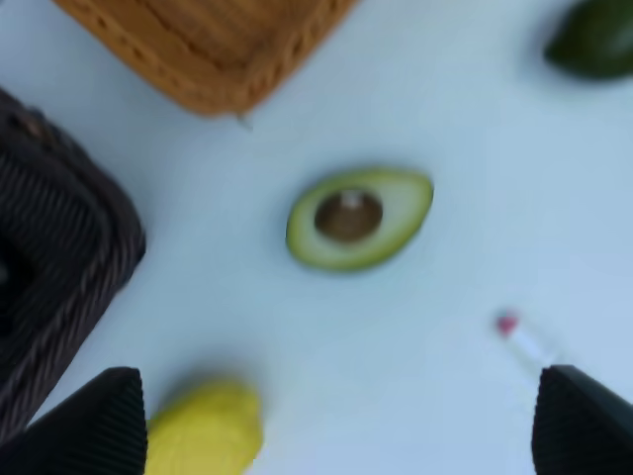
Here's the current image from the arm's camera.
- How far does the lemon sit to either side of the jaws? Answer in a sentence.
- Measured left/right from the fingertips, the lemon sits 68 mm left.
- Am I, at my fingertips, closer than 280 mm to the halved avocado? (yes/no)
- yes
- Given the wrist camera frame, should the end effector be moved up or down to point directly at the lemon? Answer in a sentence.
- To point right at the lemon, the image-frame shift for the gripper is down.
